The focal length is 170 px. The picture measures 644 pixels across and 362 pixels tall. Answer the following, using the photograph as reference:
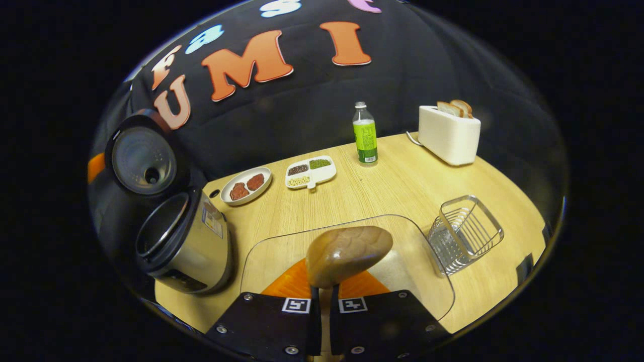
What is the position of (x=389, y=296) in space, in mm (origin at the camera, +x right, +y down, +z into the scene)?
(37, 72, 65)

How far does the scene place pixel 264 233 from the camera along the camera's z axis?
354 mm

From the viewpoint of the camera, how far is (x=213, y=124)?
1.815 ft

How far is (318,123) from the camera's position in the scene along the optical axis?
0.63m

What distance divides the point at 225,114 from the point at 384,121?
0.70 meters

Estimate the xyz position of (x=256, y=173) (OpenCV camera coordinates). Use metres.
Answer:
(-0.270, -0.051, 0.611)

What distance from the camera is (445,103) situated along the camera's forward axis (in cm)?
32.7

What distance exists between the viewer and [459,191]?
29.3 centimetres

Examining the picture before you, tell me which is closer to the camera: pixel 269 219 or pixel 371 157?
pixel 269 219

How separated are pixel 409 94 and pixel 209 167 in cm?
107.1

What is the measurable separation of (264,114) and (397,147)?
0.55m

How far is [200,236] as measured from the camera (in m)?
0.21

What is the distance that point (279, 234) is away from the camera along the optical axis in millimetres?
341

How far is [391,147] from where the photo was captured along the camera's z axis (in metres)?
0.56

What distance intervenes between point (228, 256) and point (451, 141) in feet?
2.08

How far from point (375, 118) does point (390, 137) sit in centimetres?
11.4

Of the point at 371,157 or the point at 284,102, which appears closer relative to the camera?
the point at 371,157

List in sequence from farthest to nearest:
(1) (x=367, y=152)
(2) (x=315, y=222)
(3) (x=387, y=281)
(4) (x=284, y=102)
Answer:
1. (4) (x=284, y=102)
2. (1) (x=367, y=152)
3. (2) (x=315, y=222)
4. (3) (x=387, y=281)

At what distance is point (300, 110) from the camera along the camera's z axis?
1.928 ft

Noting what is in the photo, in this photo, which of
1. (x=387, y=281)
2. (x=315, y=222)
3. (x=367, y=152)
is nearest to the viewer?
(x=387, y=281)

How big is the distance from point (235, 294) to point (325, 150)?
651 millimetres

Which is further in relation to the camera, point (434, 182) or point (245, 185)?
point (245, 185)

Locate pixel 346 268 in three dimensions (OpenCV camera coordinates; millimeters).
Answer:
(12, 50, 74)
